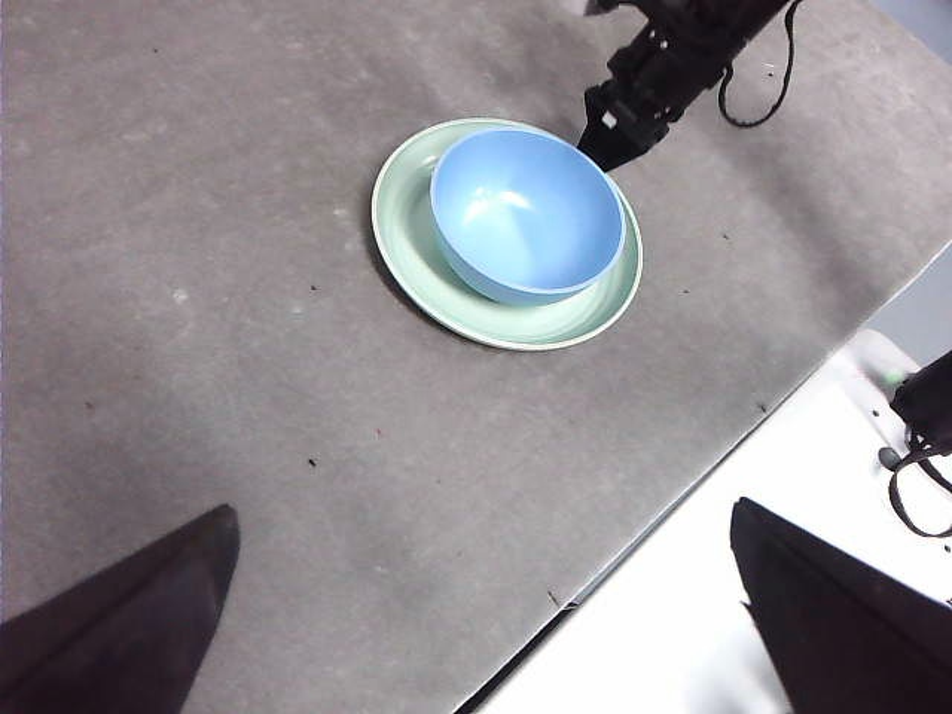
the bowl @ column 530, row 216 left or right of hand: right
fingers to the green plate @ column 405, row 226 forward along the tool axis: 0.379 metres
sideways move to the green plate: left: 0.059 metres
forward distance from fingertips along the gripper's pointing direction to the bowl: 0.413 metres
